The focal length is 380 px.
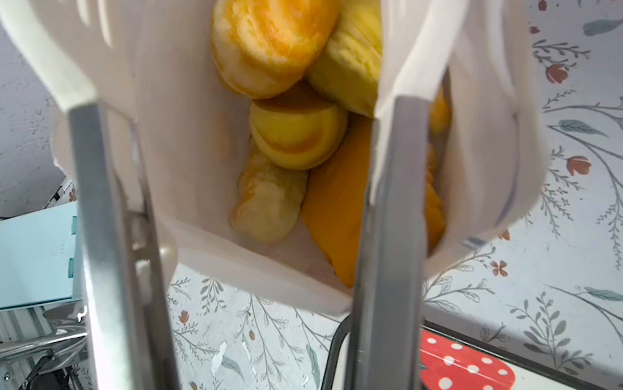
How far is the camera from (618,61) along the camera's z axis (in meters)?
0.329

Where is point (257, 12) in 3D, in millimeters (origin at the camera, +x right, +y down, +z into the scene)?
(-28, -89, 185)

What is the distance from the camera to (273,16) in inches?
7.14

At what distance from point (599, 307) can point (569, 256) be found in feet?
0.113

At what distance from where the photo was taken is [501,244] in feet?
1.097

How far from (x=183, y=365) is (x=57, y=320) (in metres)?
0.187

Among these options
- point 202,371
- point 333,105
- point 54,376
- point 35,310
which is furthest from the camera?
point 35,310

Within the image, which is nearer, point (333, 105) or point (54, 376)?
point (333, 105)

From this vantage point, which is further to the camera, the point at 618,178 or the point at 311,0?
the point at 618,178

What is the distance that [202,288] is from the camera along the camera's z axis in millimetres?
407

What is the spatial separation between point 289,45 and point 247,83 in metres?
0.036

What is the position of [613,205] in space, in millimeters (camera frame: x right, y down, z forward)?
(220, 3, 318)

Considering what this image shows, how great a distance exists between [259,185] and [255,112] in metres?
0.053

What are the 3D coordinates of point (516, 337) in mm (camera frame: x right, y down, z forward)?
(149, 95, 324)

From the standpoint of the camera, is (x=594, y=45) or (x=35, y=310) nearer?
(x=594, y=45)

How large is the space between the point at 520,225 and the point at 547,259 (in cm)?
2.7

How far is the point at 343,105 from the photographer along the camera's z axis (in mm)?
231

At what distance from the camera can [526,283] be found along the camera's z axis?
0.327m

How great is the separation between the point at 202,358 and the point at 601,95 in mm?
415

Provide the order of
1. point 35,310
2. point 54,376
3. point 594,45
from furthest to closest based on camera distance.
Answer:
point 35,310 → point 54,376 → point 594,45

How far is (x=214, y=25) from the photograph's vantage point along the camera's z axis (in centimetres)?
20.3

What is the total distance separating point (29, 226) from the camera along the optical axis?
1.446ft

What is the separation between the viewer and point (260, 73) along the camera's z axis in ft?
0.656
